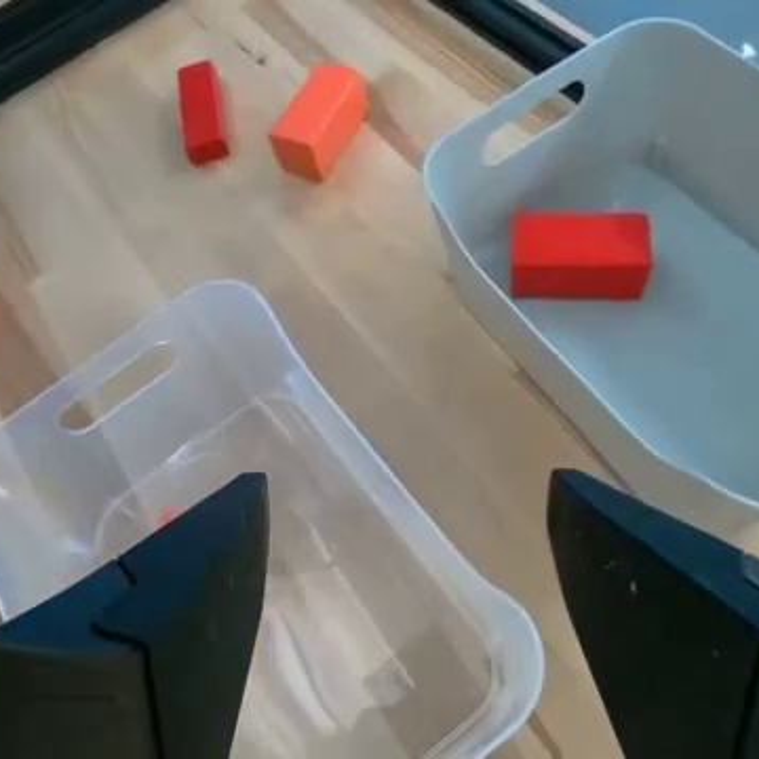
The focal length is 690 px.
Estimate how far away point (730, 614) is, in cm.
6.3
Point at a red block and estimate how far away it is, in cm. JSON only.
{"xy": [580, 251], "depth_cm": 30.7}
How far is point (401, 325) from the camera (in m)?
0.346
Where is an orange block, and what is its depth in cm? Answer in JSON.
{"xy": [319, 125], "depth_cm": 38.1}
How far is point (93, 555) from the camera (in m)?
0.319
